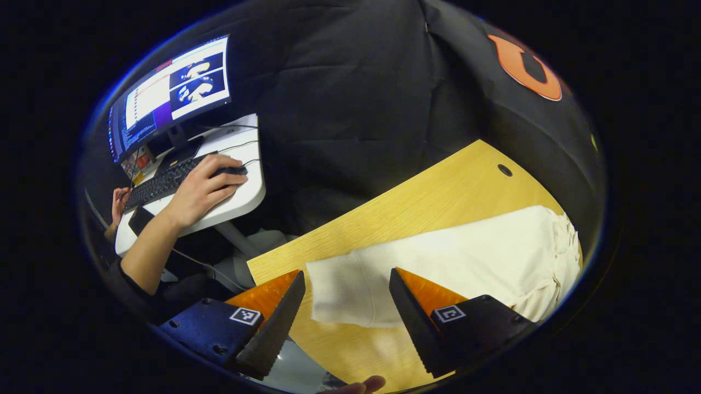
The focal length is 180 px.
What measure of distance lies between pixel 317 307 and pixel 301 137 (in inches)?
28.04

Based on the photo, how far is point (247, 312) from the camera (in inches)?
2.37

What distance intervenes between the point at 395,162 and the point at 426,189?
1.804 ft

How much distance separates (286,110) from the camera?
583 millimetres

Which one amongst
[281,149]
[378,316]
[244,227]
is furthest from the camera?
[244,227]

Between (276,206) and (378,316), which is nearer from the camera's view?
(378,316)

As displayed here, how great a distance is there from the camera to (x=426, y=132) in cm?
65.3

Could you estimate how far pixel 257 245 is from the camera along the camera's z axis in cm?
96.3

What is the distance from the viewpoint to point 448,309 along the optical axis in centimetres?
6.2

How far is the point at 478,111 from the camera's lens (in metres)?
0.42

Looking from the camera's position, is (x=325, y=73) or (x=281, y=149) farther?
(x=281, y=149)

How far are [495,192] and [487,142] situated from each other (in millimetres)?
350

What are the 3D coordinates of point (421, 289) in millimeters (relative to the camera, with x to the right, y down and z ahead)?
(50, 69, 100)

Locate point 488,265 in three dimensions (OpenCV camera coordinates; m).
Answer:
(0.189, 0.100, 0.166)

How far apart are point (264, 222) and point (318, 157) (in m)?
0.64

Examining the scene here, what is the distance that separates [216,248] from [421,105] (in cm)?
129.0

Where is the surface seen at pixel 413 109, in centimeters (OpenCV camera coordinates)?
(25.3, -41.3, 57.5)

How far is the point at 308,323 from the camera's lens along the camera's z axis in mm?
136

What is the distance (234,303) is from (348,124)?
2.345ft

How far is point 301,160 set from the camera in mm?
776

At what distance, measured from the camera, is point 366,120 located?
628mm

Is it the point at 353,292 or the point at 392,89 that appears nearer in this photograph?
the point at 353,292

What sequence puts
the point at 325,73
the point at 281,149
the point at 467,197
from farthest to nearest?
the point at 281,149 > the point at 325,73 > the point at 467,197
